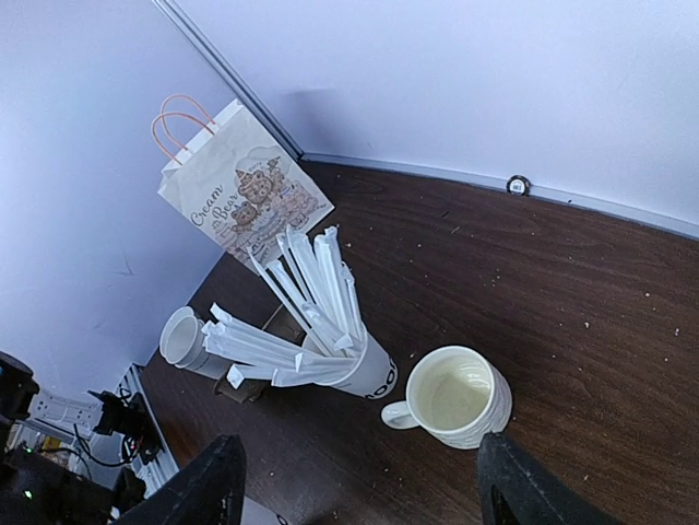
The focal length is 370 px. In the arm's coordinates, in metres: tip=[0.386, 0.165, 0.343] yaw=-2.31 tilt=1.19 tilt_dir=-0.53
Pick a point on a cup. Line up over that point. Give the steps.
Cup: pixel (457, 394)
Where the gripper would land: (511, 495)
Error right in the picture ≈ -0.042 m
Error up in the picture ≈ 0.128 m
Picture right, in the arm's axes = (cos(yaw), sin(yaw)) = (cos(-2.31), sin(-2.31)) = (-0.674, -0.739)
Picture up, in the arm's axes = (-sin(yaw), cos(yaw)) = (0.739, -0.674)
Move = error right × picture right + error up × picture up = -0.042 × (-0.674, -0.739) + 0.128 × (0.739, -0.674) = (0.123, -0.055) m
Target = tip + move = (0.386, 0.165) + (0.123, -0.055) = (0.509, 0.110) m
Distance to move = √(0.123² + (-0.055)²) = 0.135 m
Lined up before moving (within 0.02 m)? 0.135 ≥ 0.02, so no
